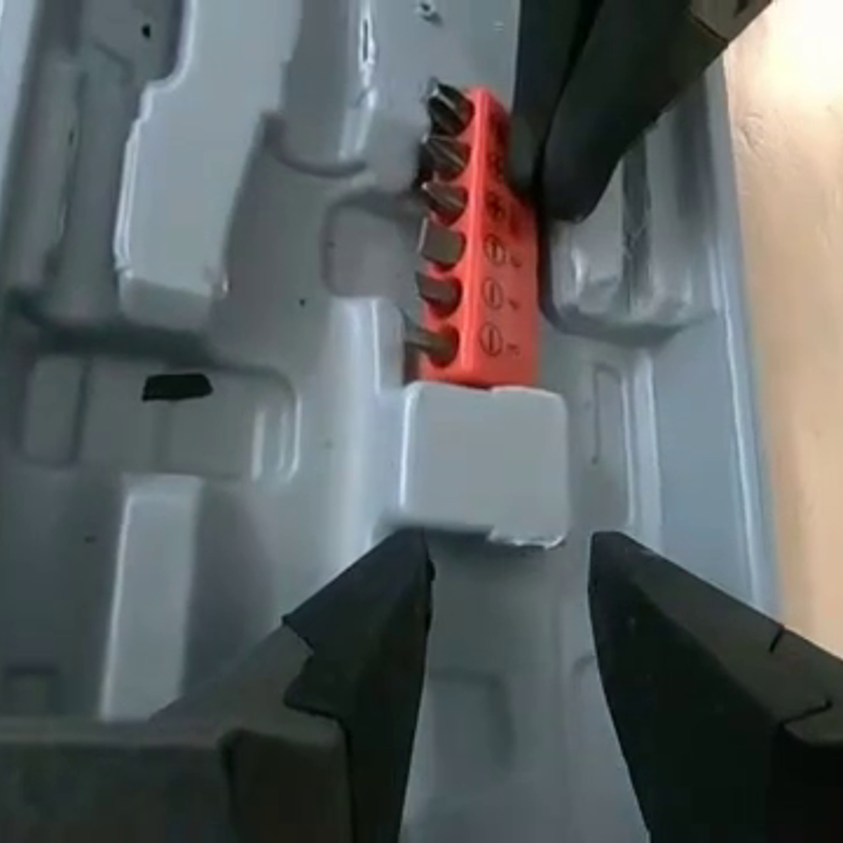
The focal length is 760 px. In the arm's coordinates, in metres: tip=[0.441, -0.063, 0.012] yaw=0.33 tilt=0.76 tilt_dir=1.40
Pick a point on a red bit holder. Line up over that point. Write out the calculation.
Red bit holder: at (485, 258)
Going straight down, the gripper lands at: (469, 569)
Offset right in the picture ≈ -0.001 m
Offset up in the picture ≈ 0.049 m
Picture right, in the arm's axes = (cos(yaw), sin(yaw)) = (cos(0.33), sin(0.33)) = (0.946, 0.324)
Picture up, in the arm's axes = (-sin(yaw), cos(yaw)) = (-0.324, 0.946)
Move = offset right × picture right + offset up × picture up = -0.001 × (0.946, 0.324) + 0.049 × (-0.324, 0.946) = (-0.017, 0.046) m
Target = tip + move = (0.441, -0.063) + (-0.017, 0.046) = (0.424, -0.017) m
Length of the move = √((-0.017)² + 0.046²) = 0.049 m
Lined up already (within 0.02 m)? 0.049 ≥ 0.02, so no
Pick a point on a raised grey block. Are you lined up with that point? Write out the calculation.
Raised grey block: at (483, 457)
Going straight down, the gripper lands at: (469, 569)
Offset right in the picture ≈ -0.003 m
Offset up in the picture ≈ 0.016 m
Picture right, in the arm's axes = (cos(yaw), sin(yaw)) = (cos(0.33), sin(0.33)) = (0.946, 0.324)
Picture up, in the arm's axes = (-sin(yaw), cos(yaw)) = (-0.324, 0.946)
Move = offset right × picture right + offset up × picture up = -0.003 × (0.946, 0.324) + 0.016 × (-0.324, 0.946) = (-0.008, 0.014) m
Target = tip + move = (0.441, -0.063) + (-0.008, 0.014) = (0.433, -0.049) m
Length of the move = √((-0.008)² + 0.014²) = 0.016 m
Lined up (within 0.02 m)? 0.016 < 0.02, so yes
